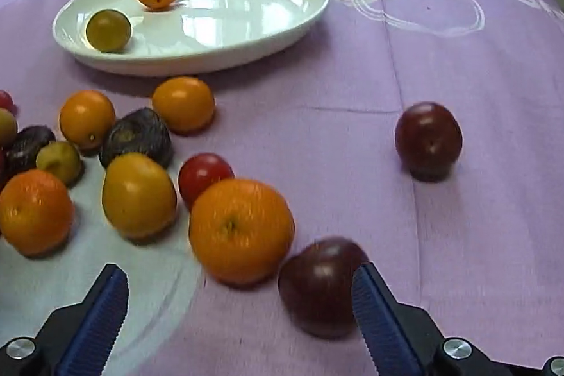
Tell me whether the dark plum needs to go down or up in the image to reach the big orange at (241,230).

up

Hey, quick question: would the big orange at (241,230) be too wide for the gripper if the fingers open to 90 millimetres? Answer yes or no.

No.

